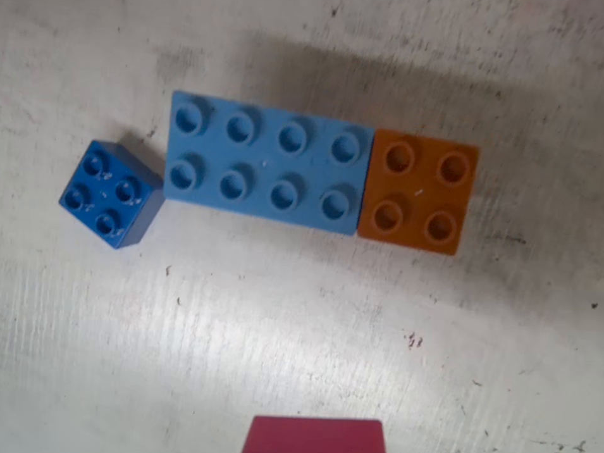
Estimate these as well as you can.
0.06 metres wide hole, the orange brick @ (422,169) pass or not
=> yes
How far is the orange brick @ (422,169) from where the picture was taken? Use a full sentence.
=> The range from the camera to the orange brick @ (422,169) is 0.129 metres.
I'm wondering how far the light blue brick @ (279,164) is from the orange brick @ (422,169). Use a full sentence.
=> The Euclidean distance from the orange brick @ (422,169) to the light blue brick @ (279,164) measures 0.044 metres.
